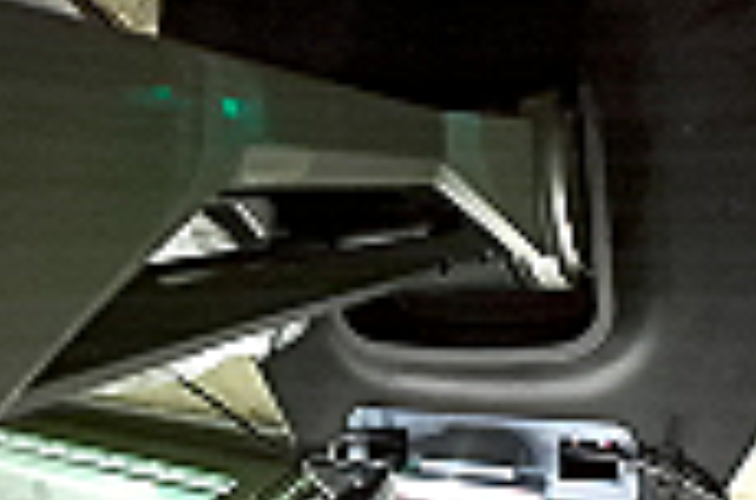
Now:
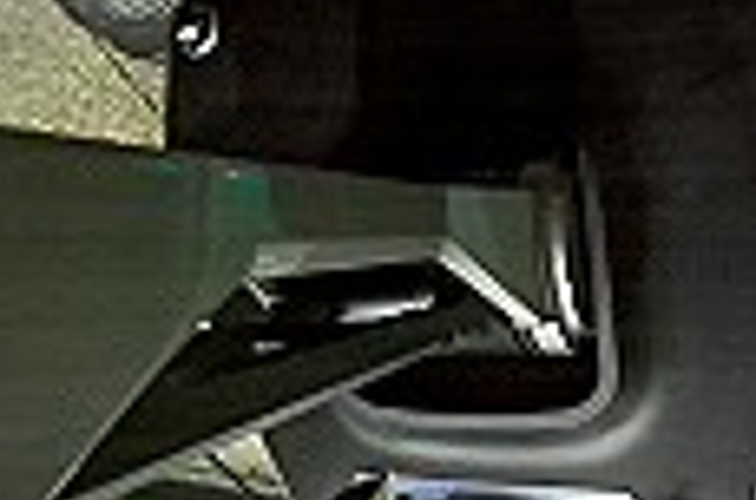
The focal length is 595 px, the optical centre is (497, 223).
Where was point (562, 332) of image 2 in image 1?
[561, 268]
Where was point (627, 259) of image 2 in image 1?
[627, 196]
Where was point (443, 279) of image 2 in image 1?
[441, 207]
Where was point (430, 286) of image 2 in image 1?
[427, 213]
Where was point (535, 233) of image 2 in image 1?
[535, 166]
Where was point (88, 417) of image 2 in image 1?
[76, 295]
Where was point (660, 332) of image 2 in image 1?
[658, 269]
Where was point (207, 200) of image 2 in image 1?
[194, 90]
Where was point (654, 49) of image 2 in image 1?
out of view
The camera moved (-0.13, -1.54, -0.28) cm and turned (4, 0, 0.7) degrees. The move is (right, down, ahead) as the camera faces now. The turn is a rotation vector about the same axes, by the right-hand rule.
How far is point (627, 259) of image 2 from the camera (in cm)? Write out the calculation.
Match in image 1: (627, 196)
Lens distortion: small
Corrected for the turn = (627, 196) rotated by (-4, 0, -0.7) degrees = (627, 236)
Shift in y = 236 - 259 = -23 px
Pixels from centre = 236 - 223 = 13 px
Depth = (focal length * move down - pixels from centre * move ahead) / shift = (595 * (-1.54) - 13 * (-0.28)) / (-23) = (-916.3 - (-3.64)) / (-23) = -912.66 / (-23) = 39.7 cm
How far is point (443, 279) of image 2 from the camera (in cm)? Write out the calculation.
Match in image 1: (441, 207)
Lens distortion: small
Corrected for the turn = (441, 207) rotated by (-4, 0, -0.7) degrees = (441, 249)
Shift in y = 249 - 279 = -30 px
Pixels from centre = 249 - 223 = 26 px
Depth = (focal length * move down - pixels from centre * move ahead) / shift = (595 * (-1.54) - 26 * (-0.28)) / (-30) = (-916.3 - (-7.28)) / (-30) = -909.02 / (-30) = 30.3 cm
